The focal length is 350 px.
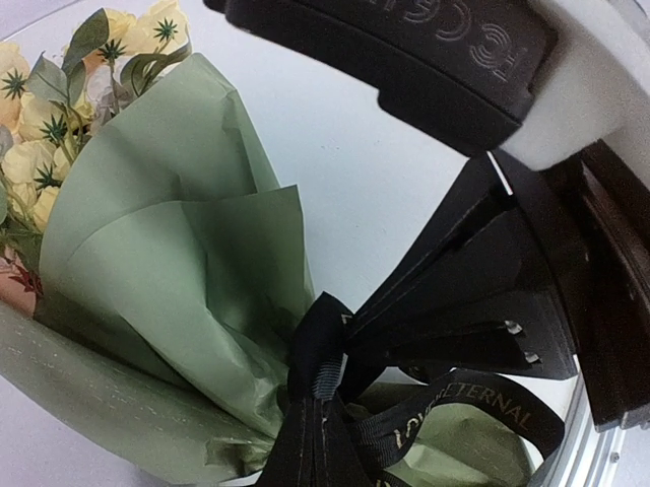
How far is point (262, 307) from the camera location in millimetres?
167

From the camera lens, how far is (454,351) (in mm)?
105

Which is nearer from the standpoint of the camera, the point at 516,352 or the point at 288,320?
the point at 516,352

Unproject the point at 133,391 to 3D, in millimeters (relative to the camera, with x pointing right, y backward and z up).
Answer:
(-72, -113, -60)

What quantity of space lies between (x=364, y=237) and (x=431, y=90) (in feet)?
0.683

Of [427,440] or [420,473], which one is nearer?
[420,473]

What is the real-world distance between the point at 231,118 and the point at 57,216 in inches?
4.27

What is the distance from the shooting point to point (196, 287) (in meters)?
0.131

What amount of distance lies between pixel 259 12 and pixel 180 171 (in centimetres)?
15.0

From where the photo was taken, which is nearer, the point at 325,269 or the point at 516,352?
the point at 516,352

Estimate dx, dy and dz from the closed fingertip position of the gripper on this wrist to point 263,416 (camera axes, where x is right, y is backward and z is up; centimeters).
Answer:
(-2.2, -3.6, -2.2)

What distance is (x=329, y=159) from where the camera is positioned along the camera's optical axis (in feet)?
0.893

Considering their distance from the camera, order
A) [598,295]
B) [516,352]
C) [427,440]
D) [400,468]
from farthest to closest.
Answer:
1. [427,440]
2. [400,468]
3. [516,352]
4. [598,295]

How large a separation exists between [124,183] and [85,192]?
0.019m

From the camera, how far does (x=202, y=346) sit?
12.4 cm

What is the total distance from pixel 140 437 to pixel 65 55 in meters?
0.223

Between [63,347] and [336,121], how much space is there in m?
0.266

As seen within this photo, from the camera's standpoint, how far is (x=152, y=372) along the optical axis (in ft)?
0.440

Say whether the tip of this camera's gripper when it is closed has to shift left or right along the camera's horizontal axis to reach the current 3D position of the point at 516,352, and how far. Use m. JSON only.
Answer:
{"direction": "right", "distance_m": 0.062}

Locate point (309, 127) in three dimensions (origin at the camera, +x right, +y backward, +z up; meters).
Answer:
(-0.006, -0.283, 0.093)

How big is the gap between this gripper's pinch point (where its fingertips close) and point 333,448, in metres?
0.028

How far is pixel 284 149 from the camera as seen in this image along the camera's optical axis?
265 millimetres

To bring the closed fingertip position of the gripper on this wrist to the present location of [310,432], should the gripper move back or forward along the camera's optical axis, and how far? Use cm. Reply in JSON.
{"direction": "back", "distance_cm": 1.8}

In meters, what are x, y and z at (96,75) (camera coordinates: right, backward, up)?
(-0.148, -0.183, 0.109)

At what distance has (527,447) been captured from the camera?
13.3 cm

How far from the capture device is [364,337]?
0.366ft

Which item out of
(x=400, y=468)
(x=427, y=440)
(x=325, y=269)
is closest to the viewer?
(x=400, y=468)
